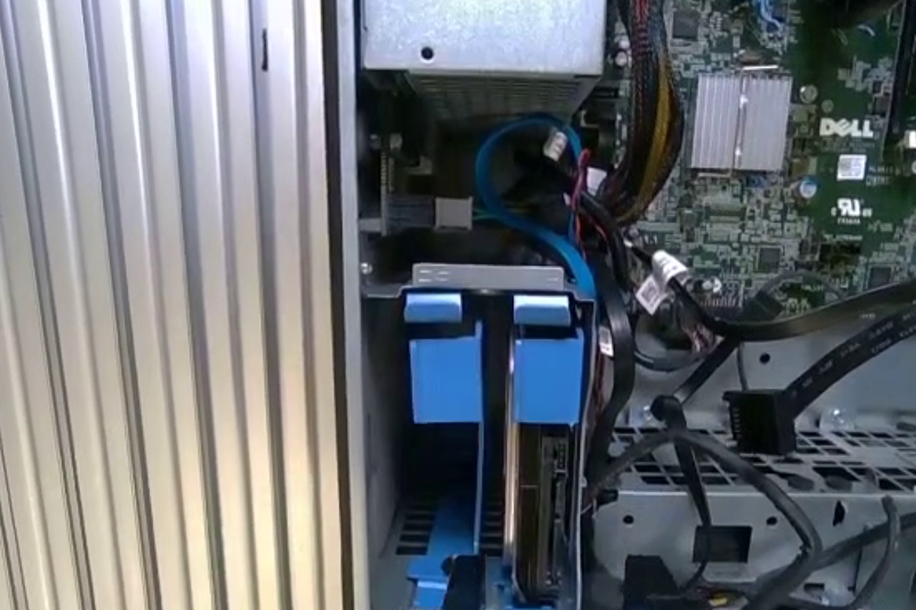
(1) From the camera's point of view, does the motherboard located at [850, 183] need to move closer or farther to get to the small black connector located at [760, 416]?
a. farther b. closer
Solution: b.
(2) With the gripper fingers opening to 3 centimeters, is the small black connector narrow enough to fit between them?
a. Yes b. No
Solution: a.
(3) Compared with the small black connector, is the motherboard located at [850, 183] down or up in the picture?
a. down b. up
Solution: b.
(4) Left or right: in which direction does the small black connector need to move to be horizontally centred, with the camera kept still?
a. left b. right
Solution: a.
